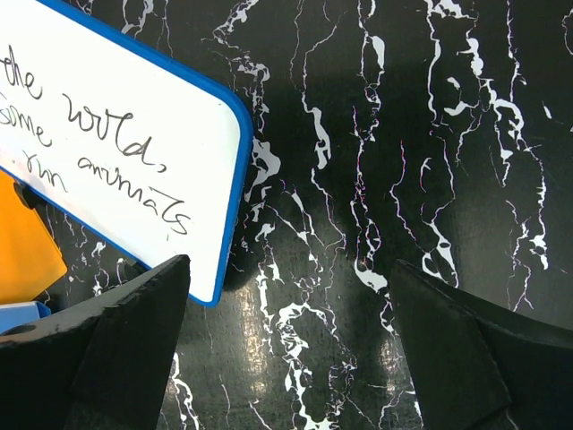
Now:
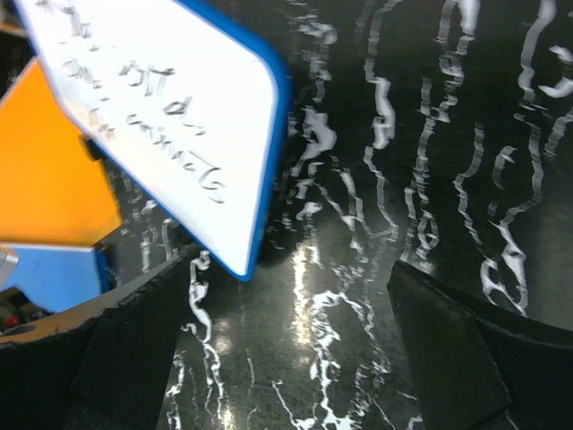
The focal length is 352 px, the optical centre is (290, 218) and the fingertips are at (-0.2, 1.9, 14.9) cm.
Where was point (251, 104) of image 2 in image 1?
[216, 140]
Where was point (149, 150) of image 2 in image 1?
[104, 191]
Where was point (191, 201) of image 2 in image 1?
[152, 235]
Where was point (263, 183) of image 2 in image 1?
[230, 209]
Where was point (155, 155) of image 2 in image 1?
[111, 195]
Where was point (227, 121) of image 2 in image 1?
[192, 157]
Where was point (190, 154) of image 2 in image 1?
[151, 191]
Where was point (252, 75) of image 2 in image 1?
[215, 115]
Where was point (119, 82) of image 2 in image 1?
[69, 128]
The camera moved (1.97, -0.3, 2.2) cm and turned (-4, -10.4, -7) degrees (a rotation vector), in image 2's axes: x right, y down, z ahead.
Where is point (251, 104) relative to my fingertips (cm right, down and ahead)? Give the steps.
Same point in image 1: (216, 140)
Lens distortion: small
Corrected for the turn = (216, 140) rotated by (4, 10.4, 7) degrees = (292, 111)
Shift in x = 292 − 251 = 41 px
Pixels from centre = 292 − 290 = 2 px
Depth = (focal length × move right − pixels from centre × move ahead) / shift = (352 × 1.97 − 2 × 2.2) / 41 = (693.44 − 4.4) / 41 = 689.04 / 41 = 16.8 cm
Right of the camera = (x − centre x) × depth / focal length = (251 − 290) × 16.8 / 352 = -1.9 cm
Down from the camera = (y − centre y) × depth / focal length = (104 − 218) × 16.8 / 352 = -5.4 cm
From the fingertips = (right, down, depth) − fingertips = (-1.9, -5.4, 16.8) − (-0.2, 1.9, 14.9) = (-1.7, -7.3, 1.9) cm
Between the fingers? no
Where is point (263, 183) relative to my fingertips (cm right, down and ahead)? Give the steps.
Same point in image 1: (230, 209)
Lens distortion: small
Corrected for the turn = (230, 209) rotated by (4, 10.4, 7) degrees = (297, 181)
Shift in x = 297 − 263 = 34 px
Pixels from centre = 297 − 290 = 7 px
Depth = (focal length × move right − pixels from centre × move ahead) / shift = (352 × 1.97 − 7 × 2.2) / 34 = (693.44 − 15.4) / 34 = 678.04 / 34 = 19.9 cm
Right of the camera = (x − centre x) × depth / focal length = (263 − 290) × 19.9 / 352 = -1.5 cm
Down from the camera = (y − centre y) × depth / focal length = (183 − 218) × 19.9 / 352 = -2.0 cm
From the fingertips = (right, down, depth) − fingertips = (-1.5, -2.0, 19.9) − (-0.2, 1.9, 14.9) = (-1.3, -3.9, 5.0) cm
Between the fingers? no
